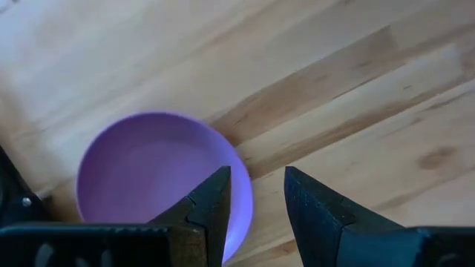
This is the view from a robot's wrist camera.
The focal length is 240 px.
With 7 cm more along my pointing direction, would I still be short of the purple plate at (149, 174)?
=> Yes.
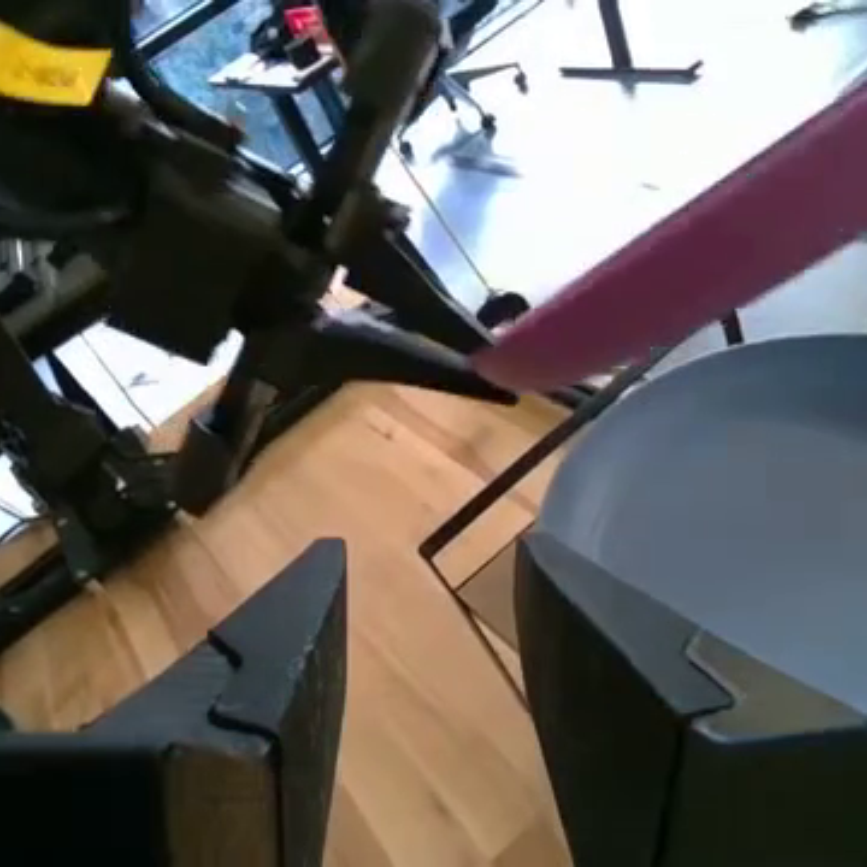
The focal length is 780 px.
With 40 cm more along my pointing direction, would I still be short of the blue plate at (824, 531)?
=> No.
